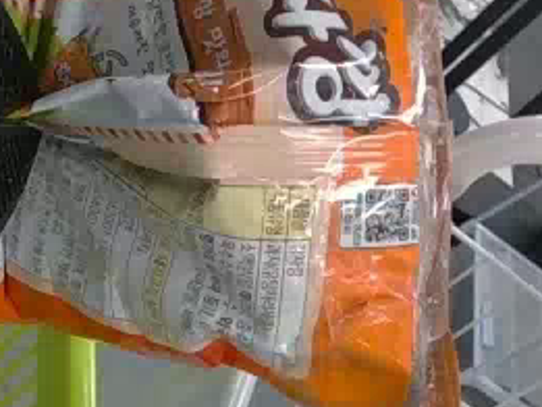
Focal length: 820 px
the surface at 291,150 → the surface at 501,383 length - 193.7cm
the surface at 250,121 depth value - 13.4cm
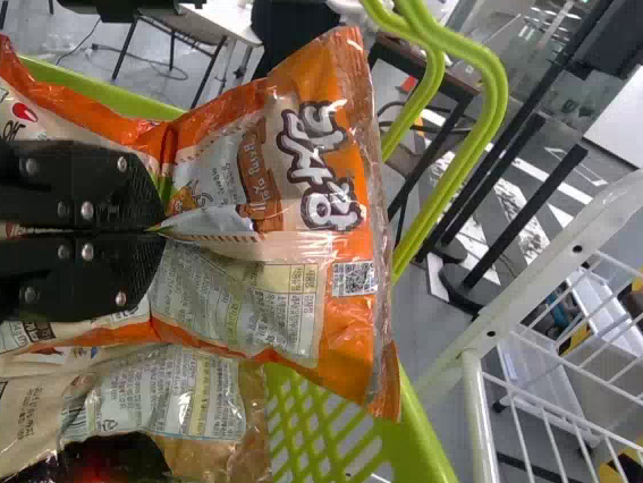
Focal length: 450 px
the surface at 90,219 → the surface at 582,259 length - 24.3cm
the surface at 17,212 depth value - 10.3cm
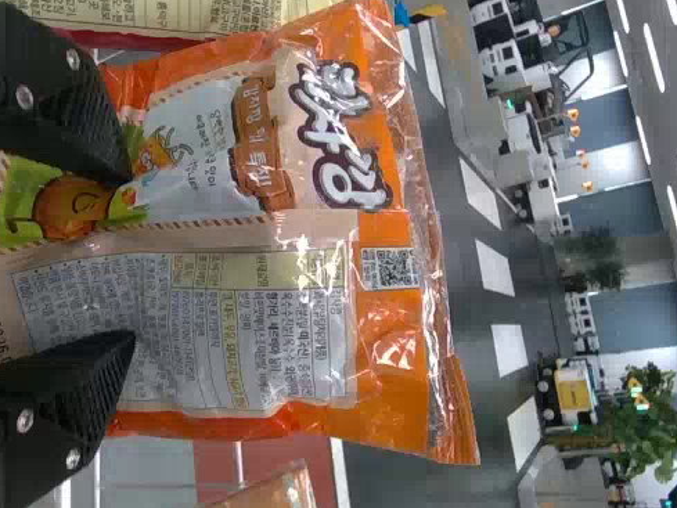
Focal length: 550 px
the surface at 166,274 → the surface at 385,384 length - 7.3cm
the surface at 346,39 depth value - 16.8cm
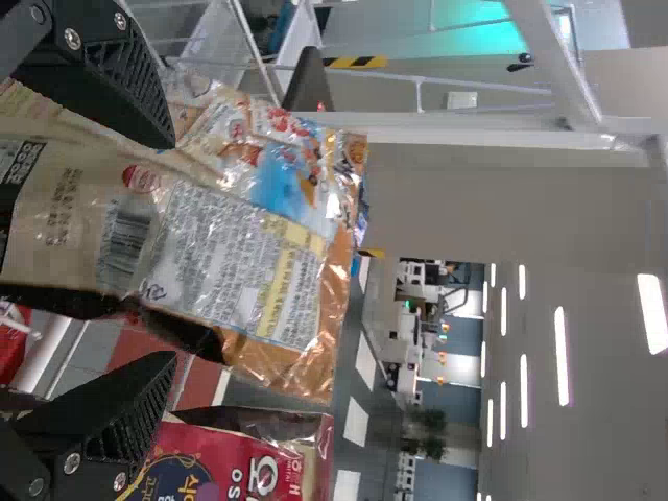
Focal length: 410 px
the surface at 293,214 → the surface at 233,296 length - 5.1cm
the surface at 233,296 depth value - 18.4cm
